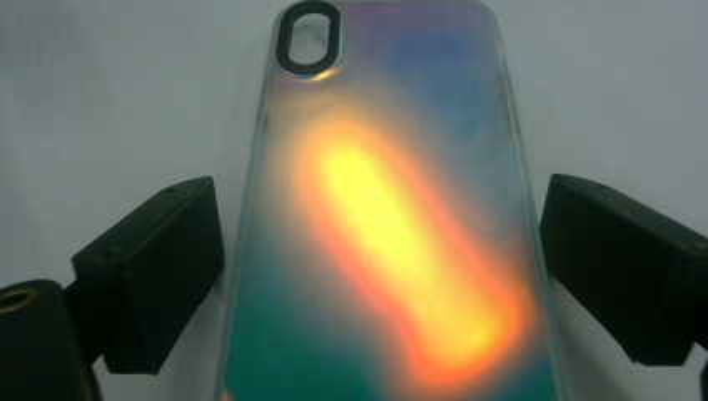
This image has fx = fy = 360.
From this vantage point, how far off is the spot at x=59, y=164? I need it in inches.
5 inches.

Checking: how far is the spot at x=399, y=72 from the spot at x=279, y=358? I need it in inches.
3 inches.

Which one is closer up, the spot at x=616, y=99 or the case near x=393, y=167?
The case near x=393, y=167.

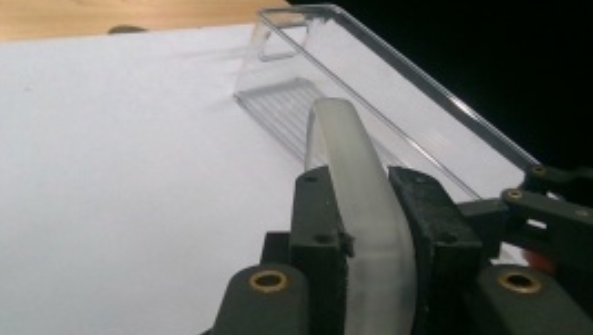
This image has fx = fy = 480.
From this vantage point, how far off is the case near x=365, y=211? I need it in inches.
4 inches.

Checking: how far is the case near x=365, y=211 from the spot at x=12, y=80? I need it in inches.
12 inches.

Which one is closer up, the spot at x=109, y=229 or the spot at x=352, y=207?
The spot at x=352, y=207.

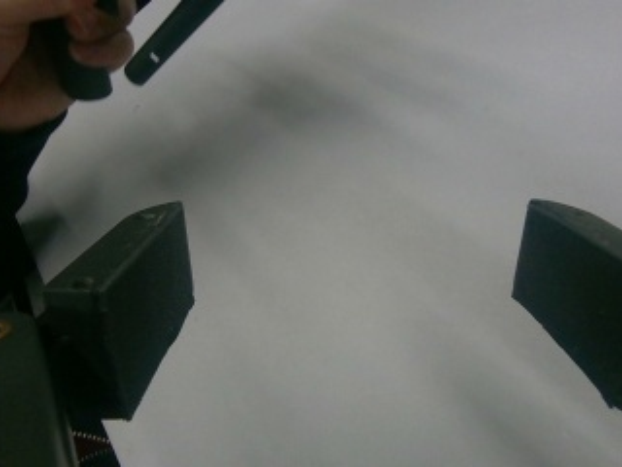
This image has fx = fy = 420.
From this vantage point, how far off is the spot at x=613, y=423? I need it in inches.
5 inches.

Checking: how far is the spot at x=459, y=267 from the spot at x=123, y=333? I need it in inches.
6 inches.

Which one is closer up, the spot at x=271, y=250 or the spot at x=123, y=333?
The spot at x=123, y=333.

